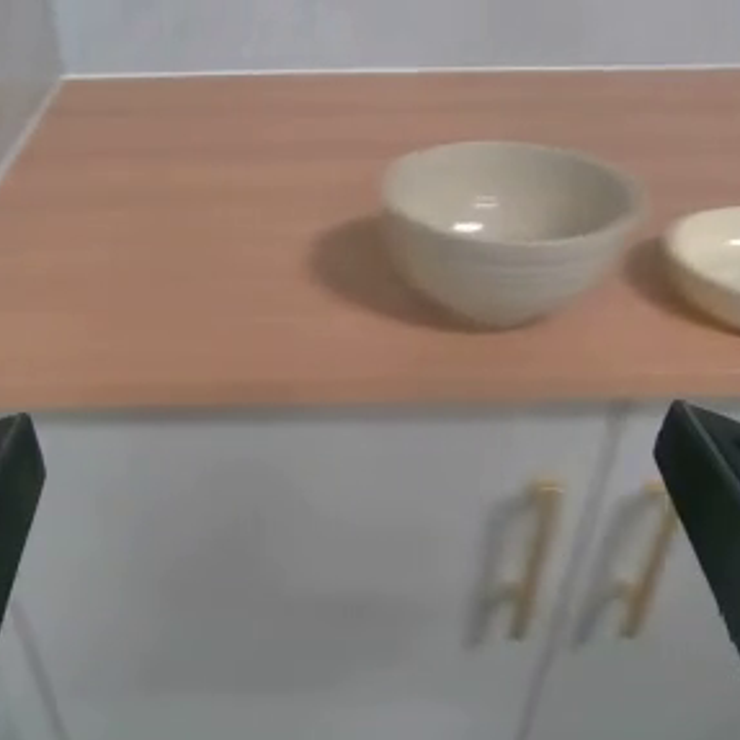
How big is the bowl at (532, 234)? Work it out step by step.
True span ≈ 12.9 cm
Edge pixels: (385, 234), (627, 234)
Span in the image = 627 - 385 = 242 px
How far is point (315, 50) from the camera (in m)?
0.874
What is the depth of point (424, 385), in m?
0.459
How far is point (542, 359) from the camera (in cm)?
47.2
